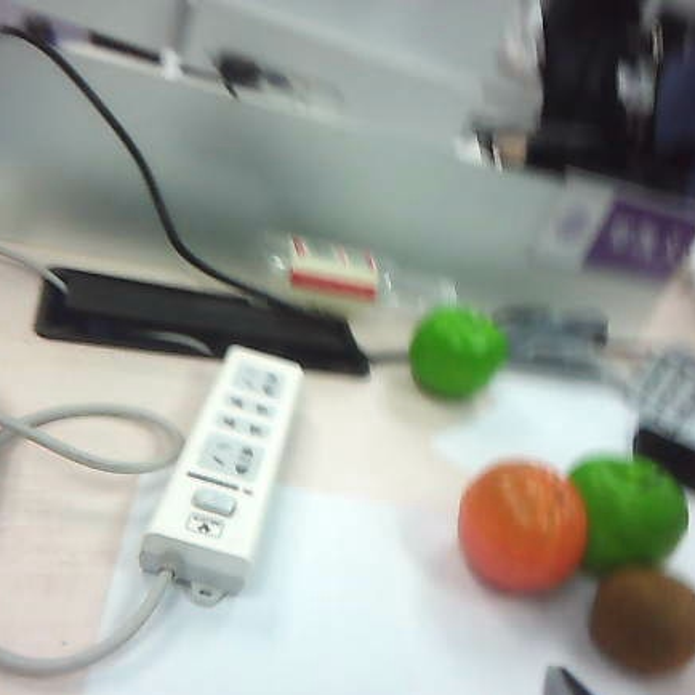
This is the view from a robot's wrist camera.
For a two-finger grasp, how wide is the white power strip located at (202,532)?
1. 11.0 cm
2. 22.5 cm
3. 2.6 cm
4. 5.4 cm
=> 4
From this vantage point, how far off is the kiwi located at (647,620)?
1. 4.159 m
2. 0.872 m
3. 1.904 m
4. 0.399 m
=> 4
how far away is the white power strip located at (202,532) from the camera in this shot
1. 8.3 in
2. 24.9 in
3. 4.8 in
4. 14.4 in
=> 4
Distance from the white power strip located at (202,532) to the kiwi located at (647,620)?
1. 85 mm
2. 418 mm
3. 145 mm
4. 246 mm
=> 4
